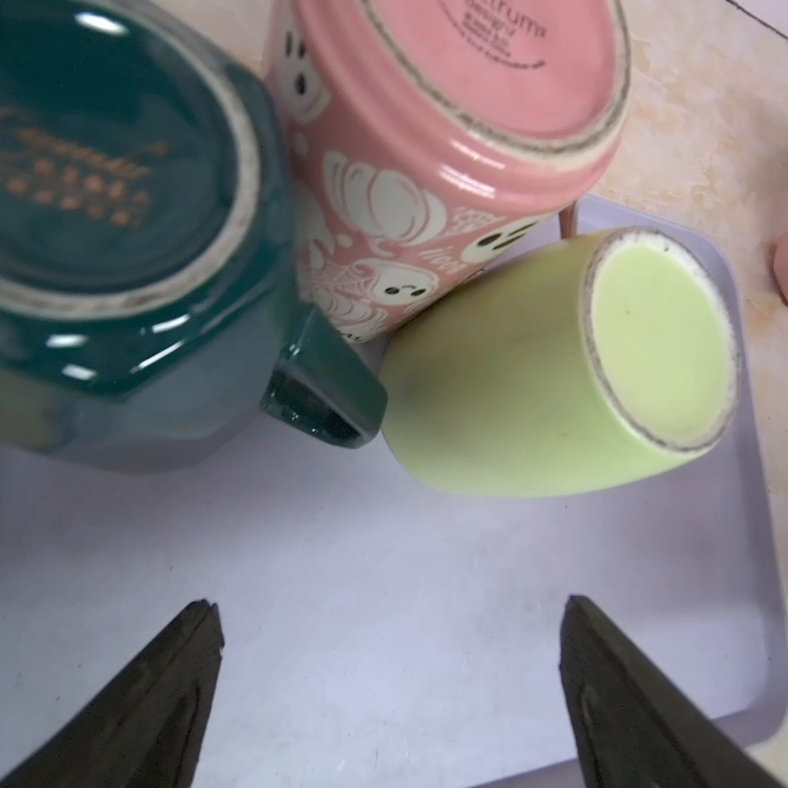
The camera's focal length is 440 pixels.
1. Explaining to a person looking back at the camera: is the dark teal glazed ceramic mug at column 52, row 203 on their left or right relative to the pink mug at column 450, row 108? Answer in JSON.
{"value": "right"}
2. Should someone who says the green mug at column 559, row 381 appears left of the gripper in the wrist camera view be corrected? Answer in JSON.
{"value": "yes"}
3. In a camera frame with z pointing forward, is the z-offset from the dark teal glazed ceramic mug at column 52, row 203 to the green mug at column 559, row 381 positive or negative? Answer in JSON.
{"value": "positive"}
4. If a grasp were aimed at the exact centre of this view, on which side of the gripper would the green mug at column 559, row 381 be, left or right? Answer in JSON.
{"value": "right"}
